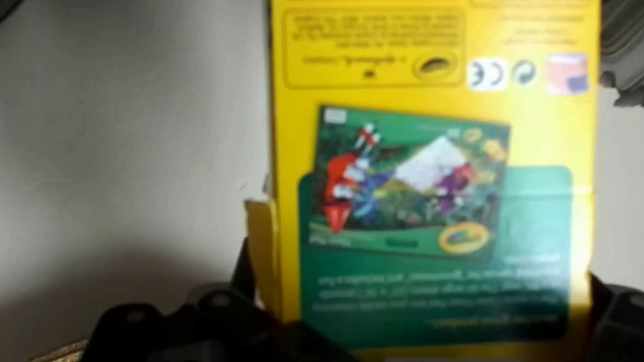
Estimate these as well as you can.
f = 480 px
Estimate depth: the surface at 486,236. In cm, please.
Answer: 11 cm
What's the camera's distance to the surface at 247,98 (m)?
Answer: 0.29 m
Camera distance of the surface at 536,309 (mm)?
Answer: 108 mm
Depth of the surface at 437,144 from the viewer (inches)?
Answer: 4 in
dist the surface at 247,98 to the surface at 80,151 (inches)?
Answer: 4 in
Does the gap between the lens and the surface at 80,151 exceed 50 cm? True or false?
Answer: false
